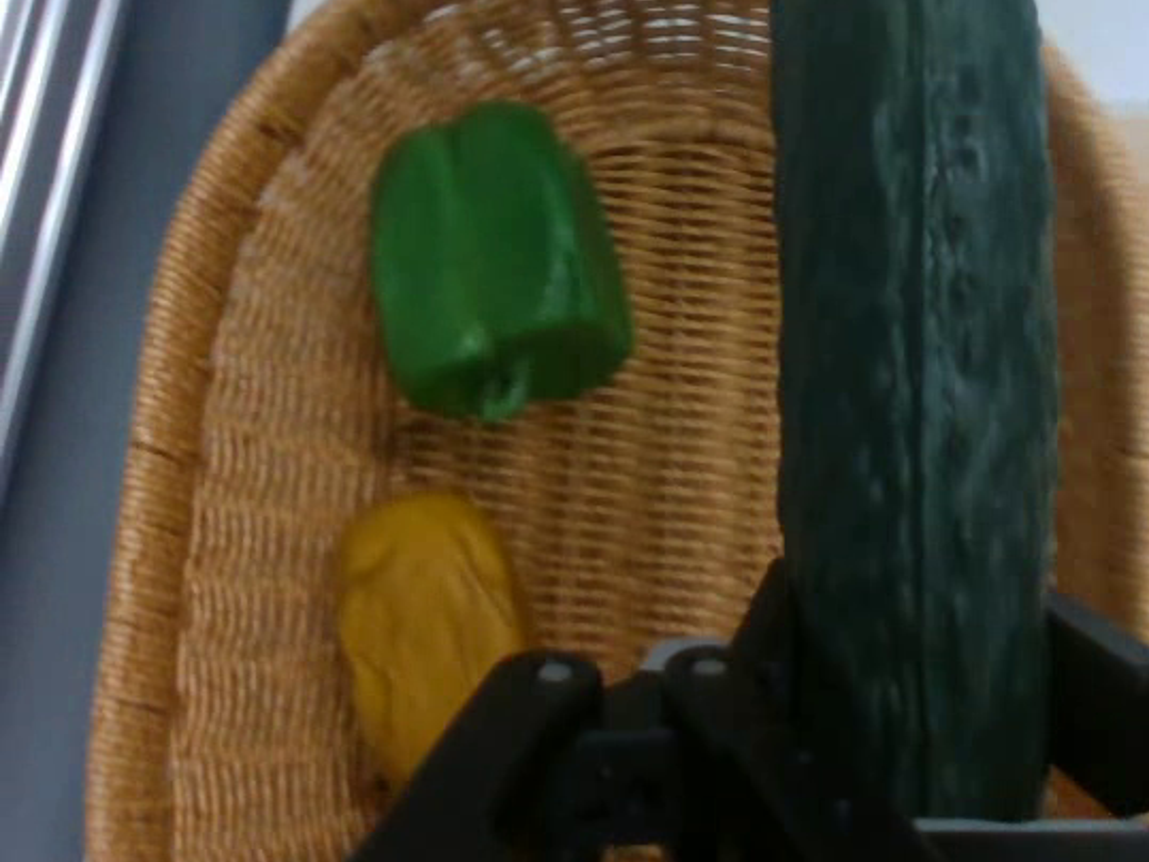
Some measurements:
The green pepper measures 68 millimeters across.
